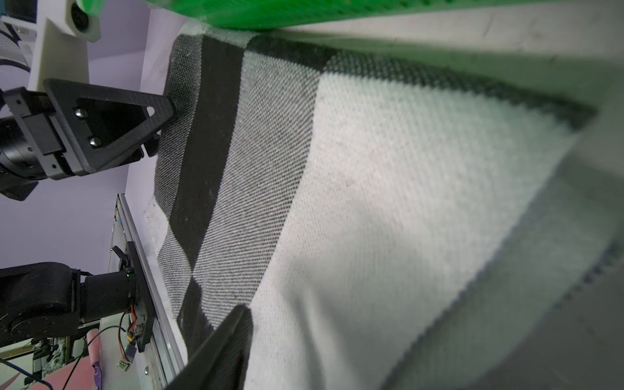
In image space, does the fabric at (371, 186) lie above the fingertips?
Yes
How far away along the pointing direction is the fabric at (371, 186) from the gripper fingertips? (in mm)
9 millimeters
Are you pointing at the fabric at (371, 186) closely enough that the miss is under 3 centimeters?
No
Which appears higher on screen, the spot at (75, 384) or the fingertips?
The fingertips
